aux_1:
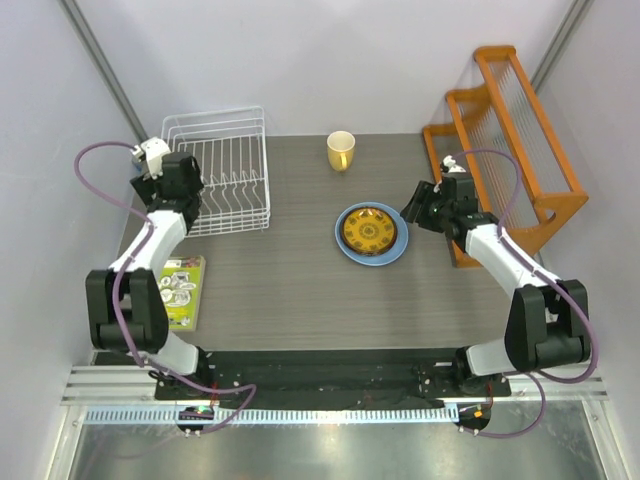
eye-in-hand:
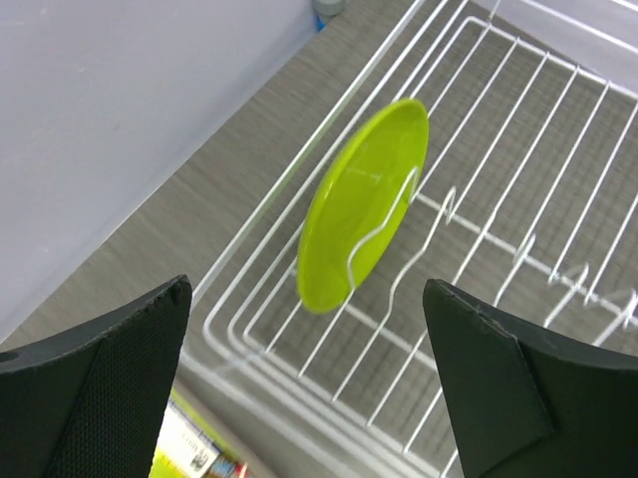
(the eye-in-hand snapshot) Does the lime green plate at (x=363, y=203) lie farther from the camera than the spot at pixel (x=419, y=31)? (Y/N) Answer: N
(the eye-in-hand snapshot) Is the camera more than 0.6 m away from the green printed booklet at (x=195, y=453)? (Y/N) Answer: N
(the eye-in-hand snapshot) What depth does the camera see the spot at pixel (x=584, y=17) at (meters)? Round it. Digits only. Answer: 0.34
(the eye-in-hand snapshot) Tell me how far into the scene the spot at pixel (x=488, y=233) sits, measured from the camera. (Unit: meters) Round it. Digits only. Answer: 0.33
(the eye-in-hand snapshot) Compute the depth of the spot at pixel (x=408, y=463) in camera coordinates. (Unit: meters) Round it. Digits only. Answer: 0.28
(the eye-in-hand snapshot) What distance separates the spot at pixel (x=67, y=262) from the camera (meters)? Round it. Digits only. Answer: 0.35
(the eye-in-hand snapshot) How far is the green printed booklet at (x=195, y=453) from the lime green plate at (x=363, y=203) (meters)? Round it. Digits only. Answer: 0.20
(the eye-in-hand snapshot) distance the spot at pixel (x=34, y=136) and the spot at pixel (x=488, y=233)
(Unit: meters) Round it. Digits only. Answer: 0.34
